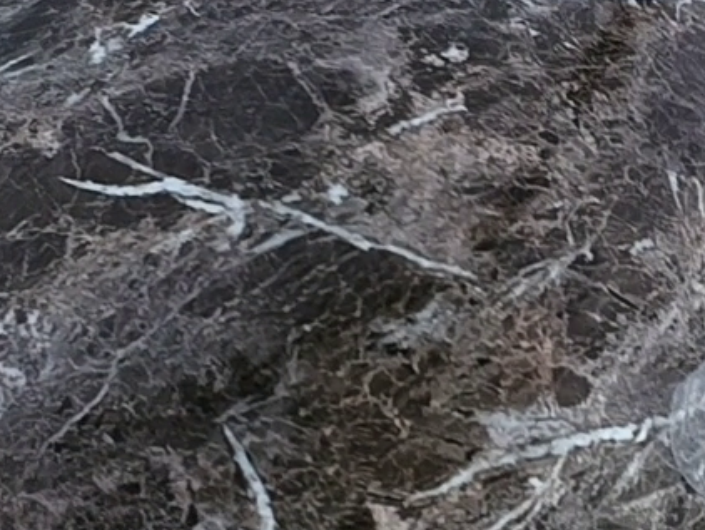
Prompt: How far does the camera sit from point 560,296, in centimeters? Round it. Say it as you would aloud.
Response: twenty-two centimetres

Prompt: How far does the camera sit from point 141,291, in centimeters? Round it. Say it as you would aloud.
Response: twenty centimetres

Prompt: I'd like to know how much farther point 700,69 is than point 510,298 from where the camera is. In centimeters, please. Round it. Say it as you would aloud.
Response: nine centimetres

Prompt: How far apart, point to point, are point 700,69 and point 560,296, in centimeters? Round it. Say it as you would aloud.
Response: twenty-two centimetres

